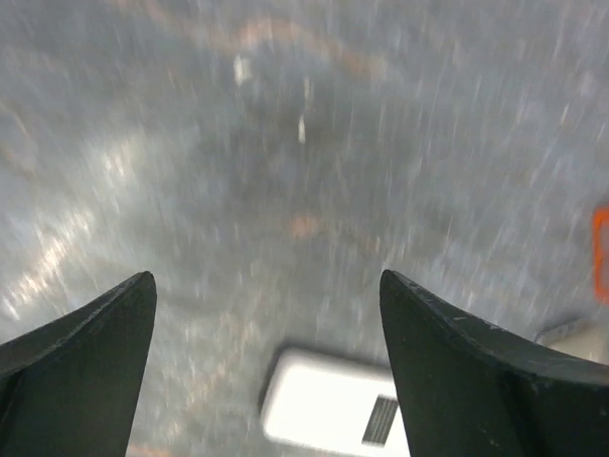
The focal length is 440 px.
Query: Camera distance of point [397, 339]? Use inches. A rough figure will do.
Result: ~5 inches
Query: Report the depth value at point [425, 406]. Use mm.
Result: ~108 millimeters
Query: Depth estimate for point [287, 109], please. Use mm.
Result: ~247 millimeters
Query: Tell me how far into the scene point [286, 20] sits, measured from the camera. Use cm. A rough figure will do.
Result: ~24 centimeters
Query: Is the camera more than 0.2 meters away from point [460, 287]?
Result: Yep
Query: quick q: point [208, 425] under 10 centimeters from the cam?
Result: Nope
